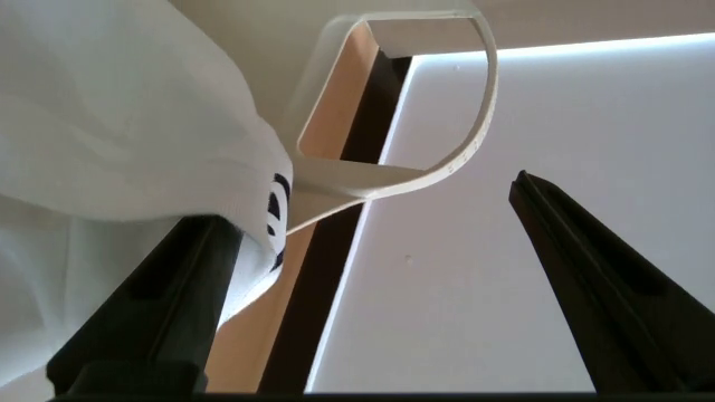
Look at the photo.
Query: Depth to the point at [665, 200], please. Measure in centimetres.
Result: 46.6 centimetres
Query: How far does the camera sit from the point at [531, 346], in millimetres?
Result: 475 millimetres
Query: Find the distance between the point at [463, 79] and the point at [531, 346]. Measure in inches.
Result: 18.6 inches
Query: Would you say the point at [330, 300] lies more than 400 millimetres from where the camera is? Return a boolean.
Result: true
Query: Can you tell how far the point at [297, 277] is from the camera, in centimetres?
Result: 68.2 centimetres
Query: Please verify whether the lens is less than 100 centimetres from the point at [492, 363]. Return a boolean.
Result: true
